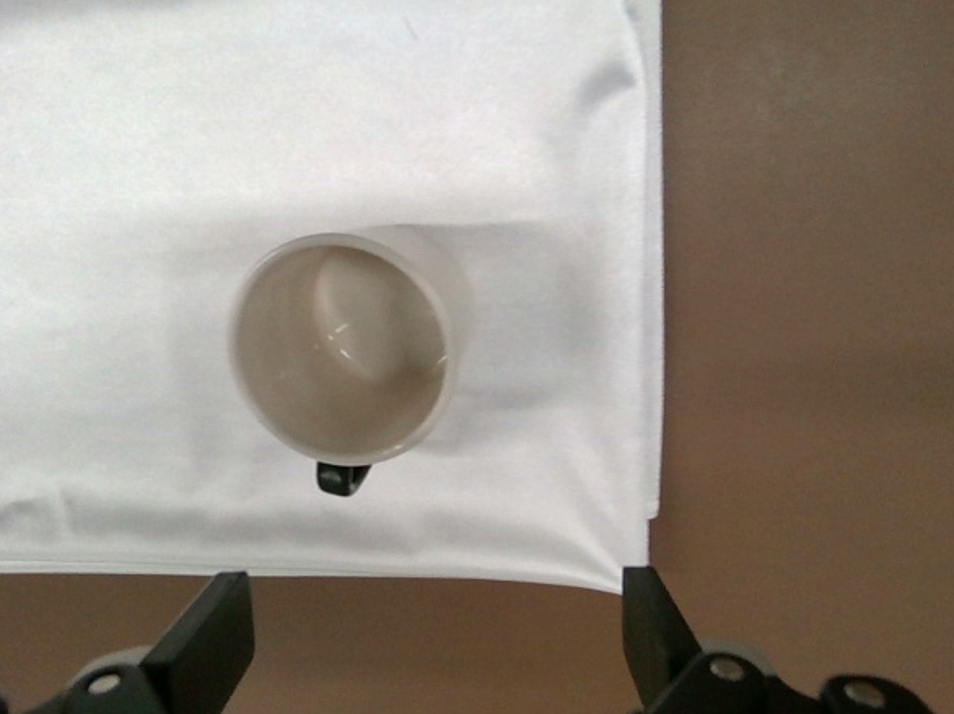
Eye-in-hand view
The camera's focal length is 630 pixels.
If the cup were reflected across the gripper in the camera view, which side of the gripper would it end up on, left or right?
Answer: right
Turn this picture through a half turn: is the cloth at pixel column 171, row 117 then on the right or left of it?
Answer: right
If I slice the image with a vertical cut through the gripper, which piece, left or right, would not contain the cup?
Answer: right
